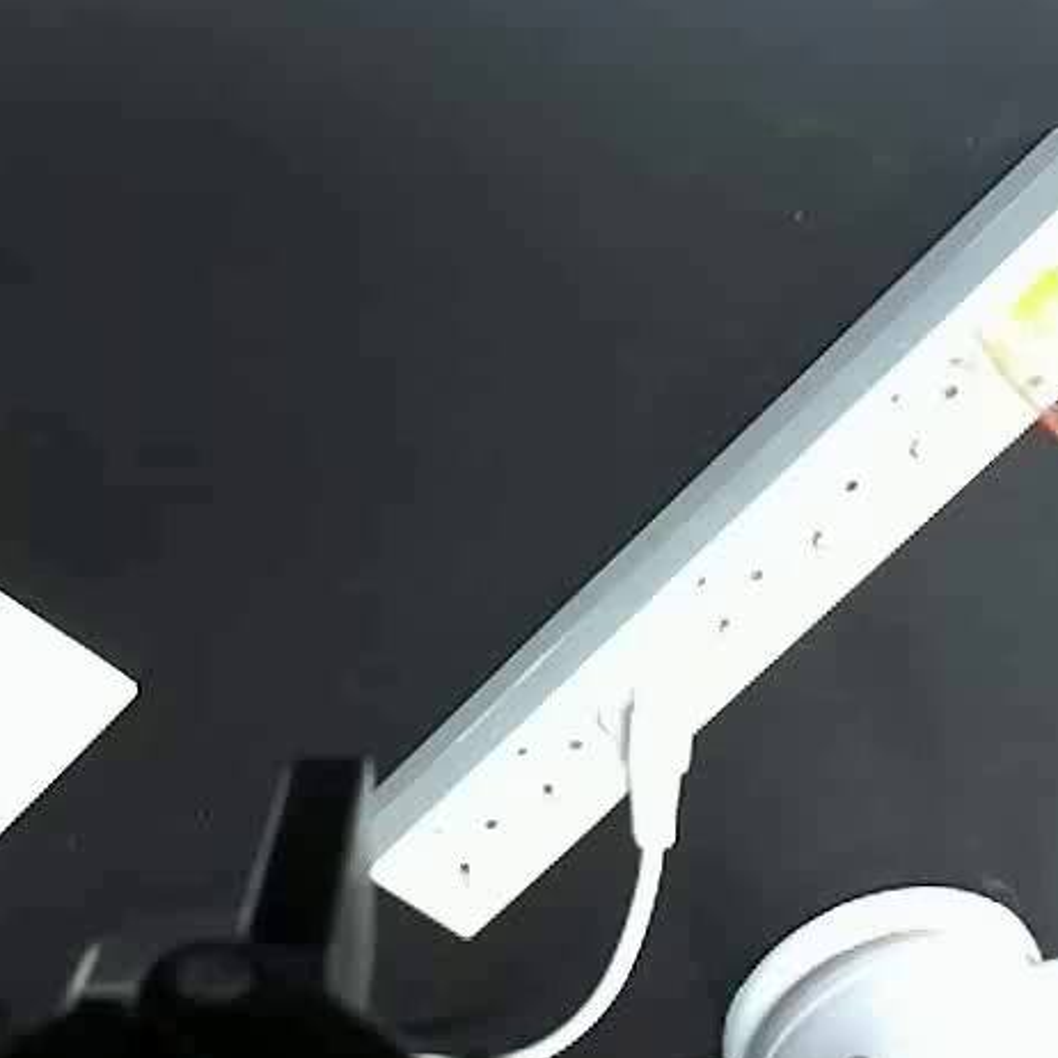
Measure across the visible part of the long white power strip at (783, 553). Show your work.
Actual size ≈ 6.3 cm
Edge pixels: (704, 472), (833, 605)
Size in the image = √((833 − 704)² + (605 − 472)²) = 185 px
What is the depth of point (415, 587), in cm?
56.3
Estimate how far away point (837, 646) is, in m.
0.608
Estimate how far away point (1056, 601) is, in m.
0.614
